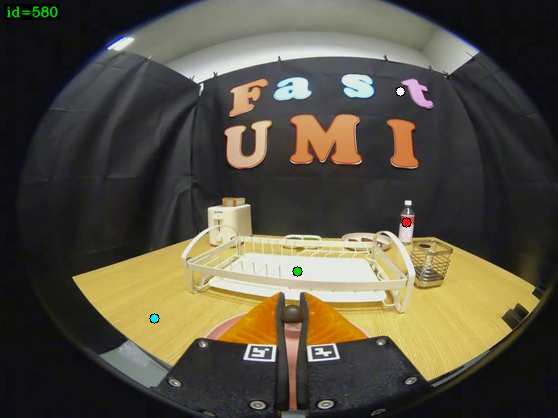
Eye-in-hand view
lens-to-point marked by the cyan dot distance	19.5 cm
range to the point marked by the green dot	41.1 cm
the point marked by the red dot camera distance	58.8 cm
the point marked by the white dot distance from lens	69.4 cm
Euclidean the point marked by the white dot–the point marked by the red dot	85.8 cm
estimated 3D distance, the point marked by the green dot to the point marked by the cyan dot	32.1 cm
